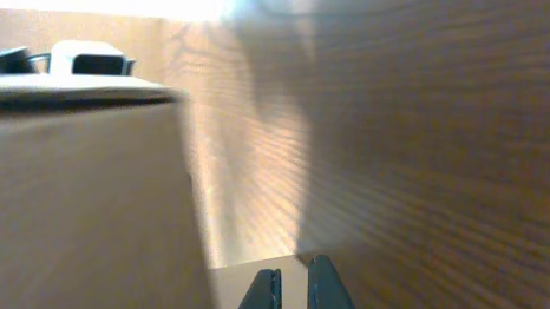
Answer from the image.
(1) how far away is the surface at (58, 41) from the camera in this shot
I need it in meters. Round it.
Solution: about 0.91 meters
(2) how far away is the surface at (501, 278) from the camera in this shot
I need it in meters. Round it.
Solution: about 0.13 meters
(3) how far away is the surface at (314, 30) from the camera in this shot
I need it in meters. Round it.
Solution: about 0.24 meters
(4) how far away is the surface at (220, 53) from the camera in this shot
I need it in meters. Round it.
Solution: about 0.45 meters
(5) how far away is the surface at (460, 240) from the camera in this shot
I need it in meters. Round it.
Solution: about 0.15 meters
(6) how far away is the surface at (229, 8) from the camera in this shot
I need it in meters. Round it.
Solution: about 0.40 meters
